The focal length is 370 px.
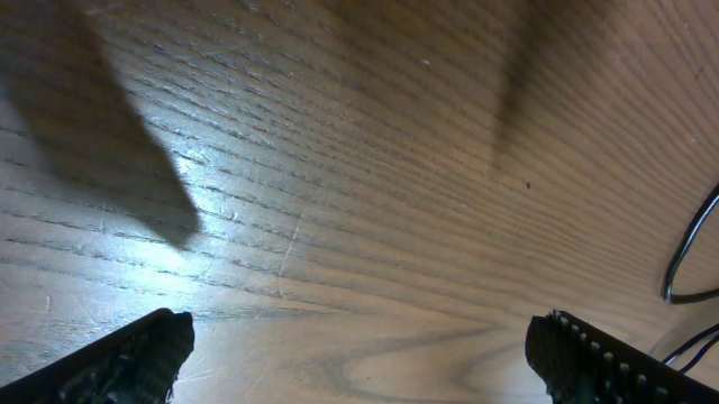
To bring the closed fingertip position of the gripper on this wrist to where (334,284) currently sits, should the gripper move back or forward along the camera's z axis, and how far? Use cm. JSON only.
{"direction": "forward", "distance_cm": 4.3}

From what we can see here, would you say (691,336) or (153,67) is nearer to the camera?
(153,67)

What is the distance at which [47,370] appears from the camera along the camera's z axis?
0.061 m

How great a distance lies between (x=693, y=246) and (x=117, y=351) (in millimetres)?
310

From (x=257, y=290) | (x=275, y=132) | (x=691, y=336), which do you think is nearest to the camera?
(x=275, y=132)

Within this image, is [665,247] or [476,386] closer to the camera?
[665,247]

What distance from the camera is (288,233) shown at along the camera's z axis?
11.7 centimetres

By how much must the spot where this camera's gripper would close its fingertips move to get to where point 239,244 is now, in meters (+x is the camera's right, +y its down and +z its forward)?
(-0.037, -0.021, 0.017)

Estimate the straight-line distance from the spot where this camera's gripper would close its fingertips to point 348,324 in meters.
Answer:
0.064

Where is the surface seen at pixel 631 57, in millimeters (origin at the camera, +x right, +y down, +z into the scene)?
(91, -49, 122)

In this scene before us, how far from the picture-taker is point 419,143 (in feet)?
0.371

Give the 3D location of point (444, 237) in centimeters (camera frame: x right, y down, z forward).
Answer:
(3.2, 1.4, 14.4)

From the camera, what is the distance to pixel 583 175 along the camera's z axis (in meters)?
0.151

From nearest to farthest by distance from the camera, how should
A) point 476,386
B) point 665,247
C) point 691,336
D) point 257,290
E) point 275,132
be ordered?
point 275,132 < point 257,290 < point 665,247 < point 476,386 < point 691,336

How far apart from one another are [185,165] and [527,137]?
109mm

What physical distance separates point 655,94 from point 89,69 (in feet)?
0.588

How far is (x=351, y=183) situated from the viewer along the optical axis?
0.113 meters

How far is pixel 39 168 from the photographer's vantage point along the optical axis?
0.082 meters

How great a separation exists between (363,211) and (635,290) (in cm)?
22.9

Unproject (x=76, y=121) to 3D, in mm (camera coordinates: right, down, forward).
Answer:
(-62, -18, 79)

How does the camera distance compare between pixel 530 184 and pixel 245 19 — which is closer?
pixel 245 19

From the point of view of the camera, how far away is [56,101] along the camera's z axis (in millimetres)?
75

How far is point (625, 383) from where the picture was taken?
6.7cm

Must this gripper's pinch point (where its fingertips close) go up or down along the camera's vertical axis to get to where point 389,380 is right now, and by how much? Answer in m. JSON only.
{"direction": "down", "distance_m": 0.064}

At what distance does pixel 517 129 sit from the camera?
0.405 feet

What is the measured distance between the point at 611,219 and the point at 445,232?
0.099 meters

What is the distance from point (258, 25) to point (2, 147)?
61 mm
